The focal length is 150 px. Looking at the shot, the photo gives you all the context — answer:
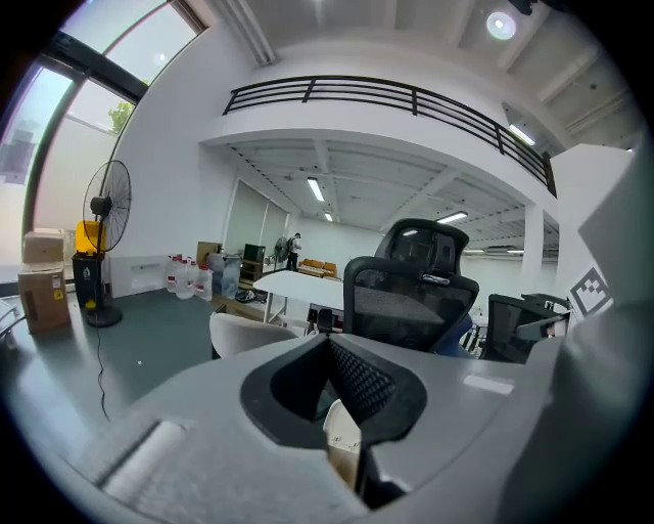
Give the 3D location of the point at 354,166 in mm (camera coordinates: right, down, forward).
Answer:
(510, -1699, 2541)

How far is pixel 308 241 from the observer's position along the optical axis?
533.0cm

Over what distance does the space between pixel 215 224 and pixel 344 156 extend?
9.185 feet

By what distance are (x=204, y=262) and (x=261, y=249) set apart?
152.2 centimetres

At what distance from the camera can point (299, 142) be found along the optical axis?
2132mm

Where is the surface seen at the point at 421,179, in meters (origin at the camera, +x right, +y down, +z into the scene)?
(1.718, -1.439, 2.338)

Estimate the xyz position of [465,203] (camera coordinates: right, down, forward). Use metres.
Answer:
(2.957, -1.196, 2.504)

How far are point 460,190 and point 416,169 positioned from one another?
1049 millimetres

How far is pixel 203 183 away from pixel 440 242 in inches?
131.05

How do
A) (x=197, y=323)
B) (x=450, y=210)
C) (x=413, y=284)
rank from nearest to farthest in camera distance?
1. (x=413, y=284)
2. (x=197, y=323)
3. (x=450, y=210)

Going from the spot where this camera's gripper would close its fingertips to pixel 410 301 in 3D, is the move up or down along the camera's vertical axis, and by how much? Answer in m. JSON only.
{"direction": "down", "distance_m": 0.087}

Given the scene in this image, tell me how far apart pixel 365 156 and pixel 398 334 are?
2.558 metres

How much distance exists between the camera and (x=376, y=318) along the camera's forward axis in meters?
0.517

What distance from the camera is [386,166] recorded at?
2289 millimetres

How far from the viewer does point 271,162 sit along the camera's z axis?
2.906 m

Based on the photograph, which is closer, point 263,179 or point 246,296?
point 246,296

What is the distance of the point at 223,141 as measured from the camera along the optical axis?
1.788m

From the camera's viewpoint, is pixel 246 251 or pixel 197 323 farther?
pixel 246 251

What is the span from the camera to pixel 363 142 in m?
1.557

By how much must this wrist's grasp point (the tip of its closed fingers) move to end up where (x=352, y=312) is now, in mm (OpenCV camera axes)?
(82, 131, 404)

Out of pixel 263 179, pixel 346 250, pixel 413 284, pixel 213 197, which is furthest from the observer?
pixel 346 250

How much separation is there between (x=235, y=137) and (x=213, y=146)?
2.705 feet

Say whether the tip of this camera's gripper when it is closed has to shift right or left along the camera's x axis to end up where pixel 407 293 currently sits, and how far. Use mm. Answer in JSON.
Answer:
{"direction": "right", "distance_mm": 253}

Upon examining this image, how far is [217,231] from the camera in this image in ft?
9.193

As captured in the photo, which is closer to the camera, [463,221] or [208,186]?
[208,186]

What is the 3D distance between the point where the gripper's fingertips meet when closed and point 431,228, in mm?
451

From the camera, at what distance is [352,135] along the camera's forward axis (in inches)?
58.32
